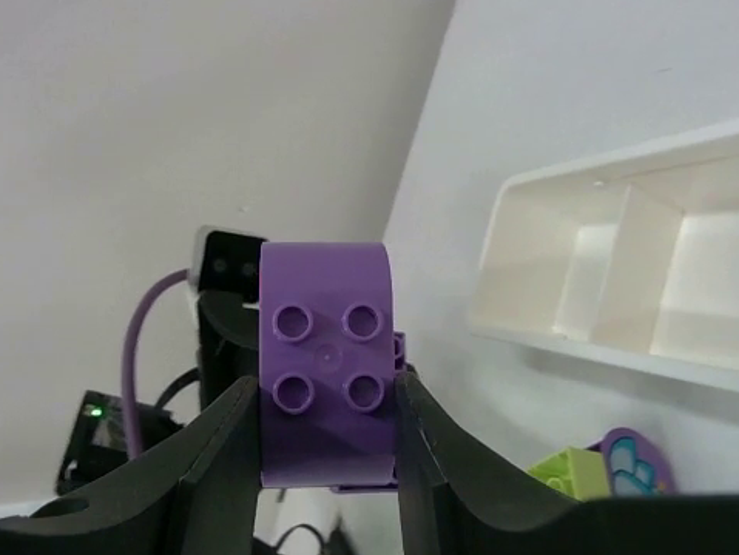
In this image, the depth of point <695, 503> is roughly 34 millimetres.
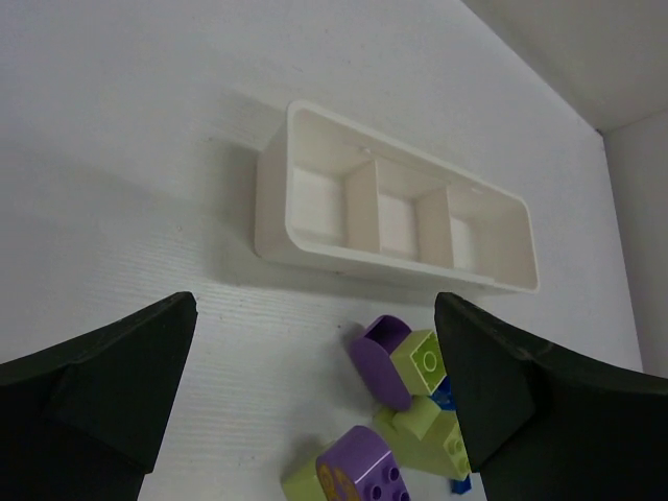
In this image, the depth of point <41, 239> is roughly 206 millimetres.
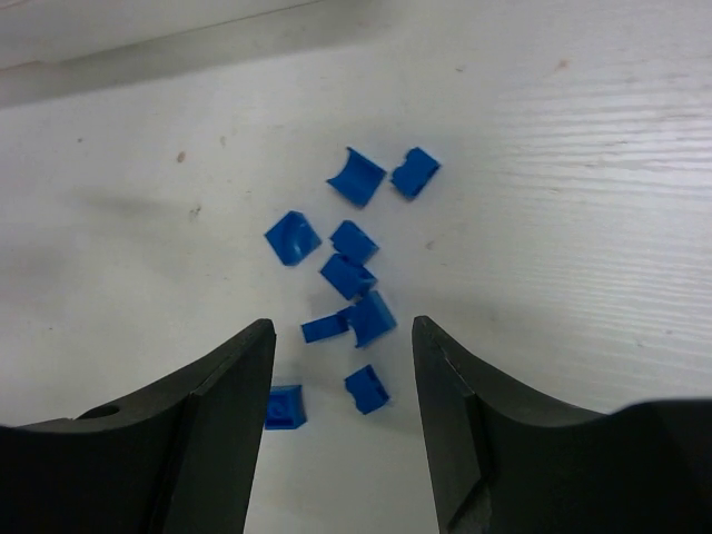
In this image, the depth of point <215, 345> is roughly 200 millimetres.
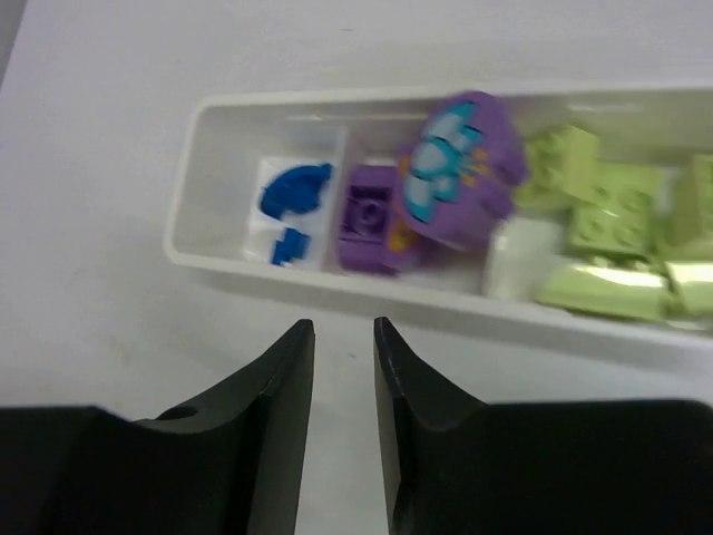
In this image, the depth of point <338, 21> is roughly 299 millimetres.
